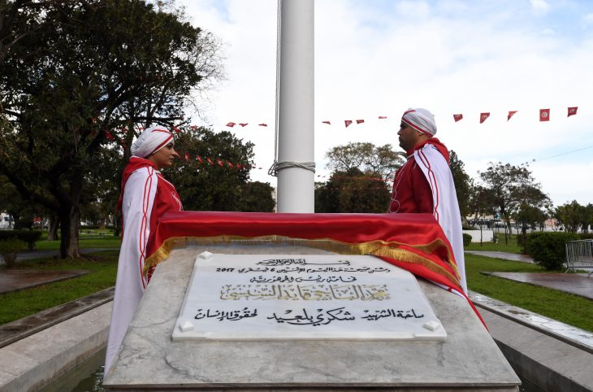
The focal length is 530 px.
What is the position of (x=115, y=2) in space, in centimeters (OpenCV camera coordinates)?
(-493, -527, 1436)

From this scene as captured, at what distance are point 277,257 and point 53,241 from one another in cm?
3768

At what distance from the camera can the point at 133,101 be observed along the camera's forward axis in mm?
16516

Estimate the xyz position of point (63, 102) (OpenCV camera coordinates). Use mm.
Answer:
(-5823, -2348, 13164)

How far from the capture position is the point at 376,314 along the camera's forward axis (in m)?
2.51

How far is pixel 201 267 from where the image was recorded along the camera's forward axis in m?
2.83

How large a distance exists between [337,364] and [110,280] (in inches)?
414

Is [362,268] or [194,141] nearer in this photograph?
[362,268]

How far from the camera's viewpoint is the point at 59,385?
15.9 feet

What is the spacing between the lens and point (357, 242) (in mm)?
3055

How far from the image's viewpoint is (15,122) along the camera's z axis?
1434cm

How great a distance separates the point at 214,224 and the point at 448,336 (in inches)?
55.3

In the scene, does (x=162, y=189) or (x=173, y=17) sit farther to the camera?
(x=173, y=17)

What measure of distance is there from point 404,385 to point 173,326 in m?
1.06

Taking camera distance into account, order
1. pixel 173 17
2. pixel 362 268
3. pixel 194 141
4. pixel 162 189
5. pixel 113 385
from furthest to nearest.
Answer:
1. pixel 194 141
2. pixel 173 17
3. pixel 162 189
4. pixel 362 268
5. pixel 113 385

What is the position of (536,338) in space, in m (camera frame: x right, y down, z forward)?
(2.41, 1.43, 5.29)

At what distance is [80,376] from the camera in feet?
17.1

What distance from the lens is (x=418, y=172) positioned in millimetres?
3410

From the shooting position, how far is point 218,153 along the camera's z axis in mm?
33156

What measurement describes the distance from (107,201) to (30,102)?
12.9 metres

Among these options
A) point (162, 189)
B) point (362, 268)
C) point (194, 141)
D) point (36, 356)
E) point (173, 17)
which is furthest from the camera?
point (194, 141)

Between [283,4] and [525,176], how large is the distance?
4254 centimetres
